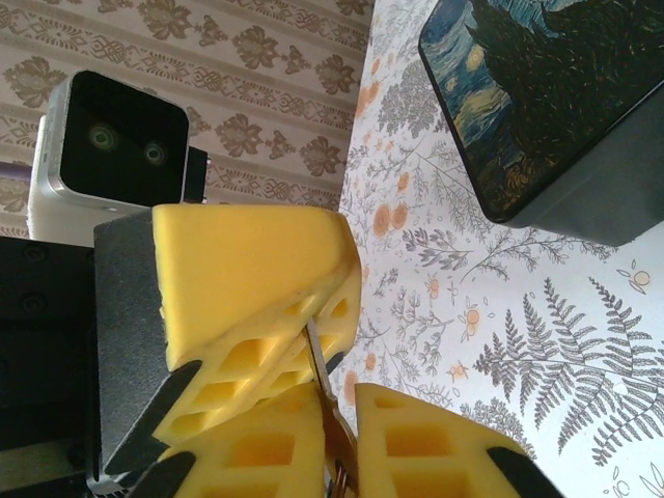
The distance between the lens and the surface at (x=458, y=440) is 6.5 centimetres.
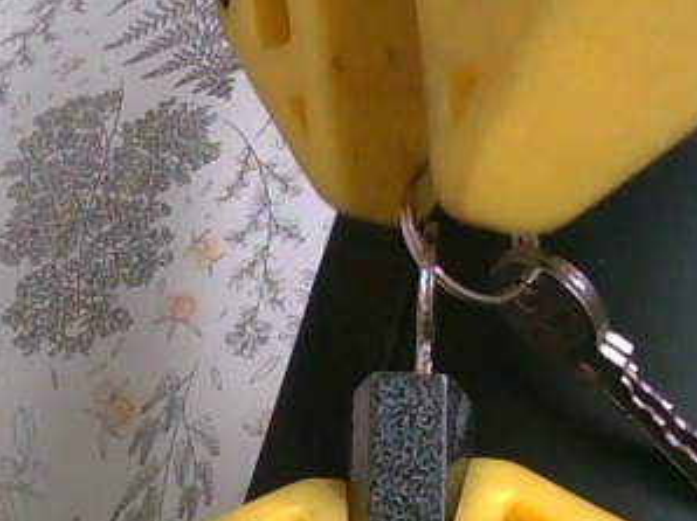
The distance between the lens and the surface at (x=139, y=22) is 49.3 centimetres.
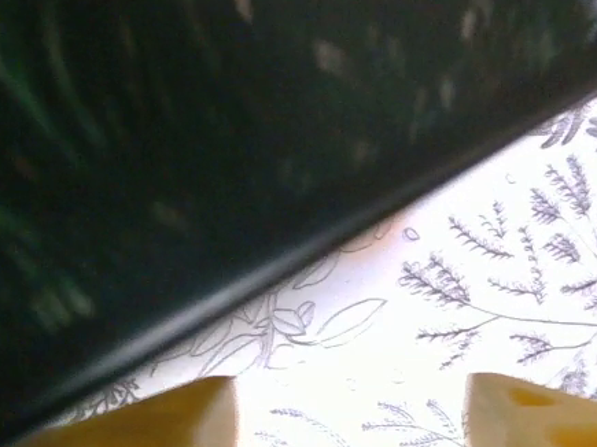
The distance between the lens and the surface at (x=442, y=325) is 14.4 centimetres.
